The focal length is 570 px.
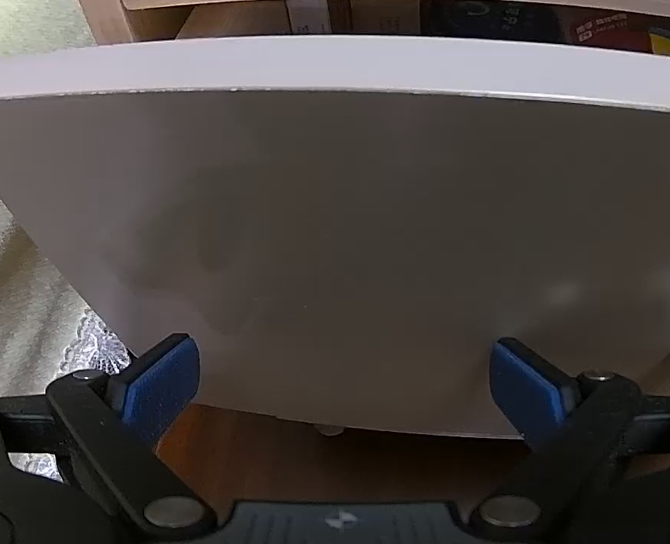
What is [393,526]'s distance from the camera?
6.3 centimetres

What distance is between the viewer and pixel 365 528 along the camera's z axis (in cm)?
6.3

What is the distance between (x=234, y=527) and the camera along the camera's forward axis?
0.063 meters

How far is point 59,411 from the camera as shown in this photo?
0.086 meters

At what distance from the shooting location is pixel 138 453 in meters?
0.078

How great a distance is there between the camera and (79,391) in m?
0.094

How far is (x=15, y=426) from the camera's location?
9.1 cm
